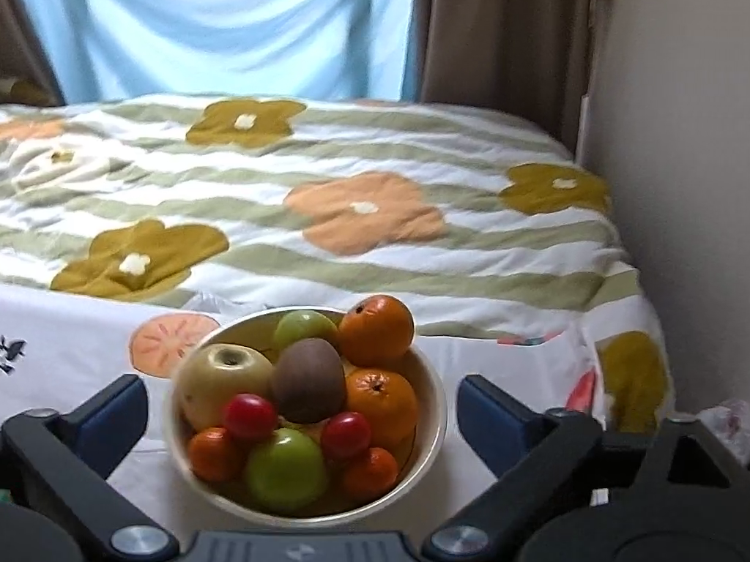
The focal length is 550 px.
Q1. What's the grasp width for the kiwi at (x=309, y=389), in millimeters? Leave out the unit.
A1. 48

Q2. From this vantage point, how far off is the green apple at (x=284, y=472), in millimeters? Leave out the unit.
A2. 310

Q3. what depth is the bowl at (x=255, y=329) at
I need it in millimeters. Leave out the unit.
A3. 446

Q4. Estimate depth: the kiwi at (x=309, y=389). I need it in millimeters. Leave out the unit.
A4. 342

